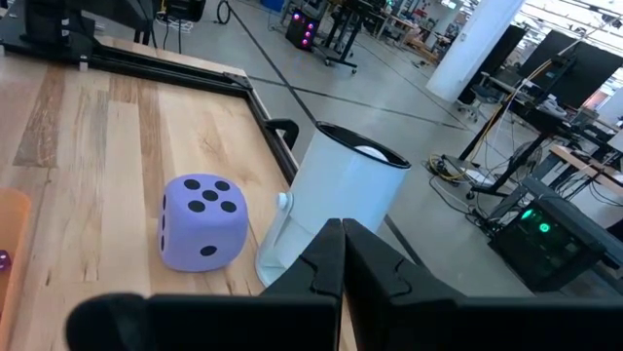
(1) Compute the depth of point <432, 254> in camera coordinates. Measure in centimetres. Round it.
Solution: 204 cm
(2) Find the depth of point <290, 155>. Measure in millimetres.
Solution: 596 mm
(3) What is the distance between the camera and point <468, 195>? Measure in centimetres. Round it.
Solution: 296 cm
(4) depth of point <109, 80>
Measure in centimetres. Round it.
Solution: 57 cm
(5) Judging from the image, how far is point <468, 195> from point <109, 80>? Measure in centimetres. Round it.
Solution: 303 cm
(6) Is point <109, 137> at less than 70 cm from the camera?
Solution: yep
